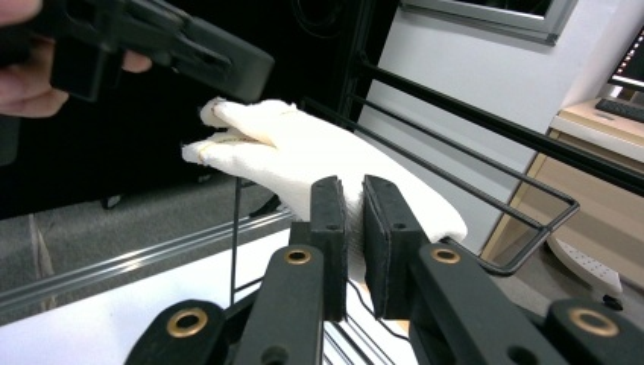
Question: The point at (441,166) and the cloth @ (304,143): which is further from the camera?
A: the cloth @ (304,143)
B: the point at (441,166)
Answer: B

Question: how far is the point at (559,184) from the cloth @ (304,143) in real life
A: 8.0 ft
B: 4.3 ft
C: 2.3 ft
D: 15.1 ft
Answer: B

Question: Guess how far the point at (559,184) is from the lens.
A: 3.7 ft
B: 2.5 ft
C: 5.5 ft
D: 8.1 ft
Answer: A

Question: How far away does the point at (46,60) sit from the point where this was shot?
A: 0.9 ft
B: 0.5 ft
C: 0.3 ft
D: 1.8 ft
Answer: B

